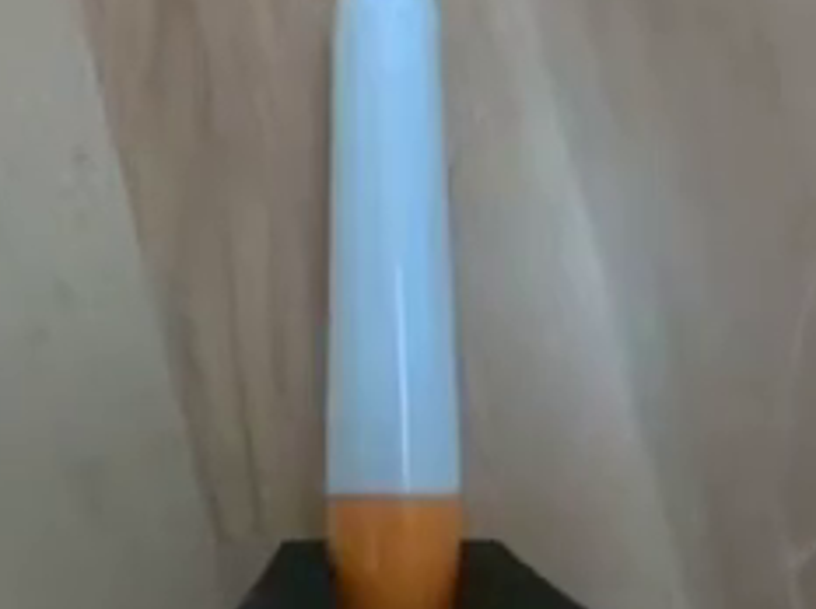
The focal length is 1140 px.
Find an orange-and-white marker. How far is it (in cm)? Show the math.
Pixel: (393, 358)
Edge pixels: (329, 440), (455, 437)
Size in the image = √((455 - 329)² + (440 - 437)²) = 126 px
True size ≈ 1.1 cm
Distance from the camera = focal length · true size / size in the image = 1140 · 1.1 / 126 = 10.0 cm
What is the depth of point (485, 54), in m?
0.11
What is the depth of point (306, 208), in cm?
10.8
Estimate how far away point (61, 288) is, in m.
0.11
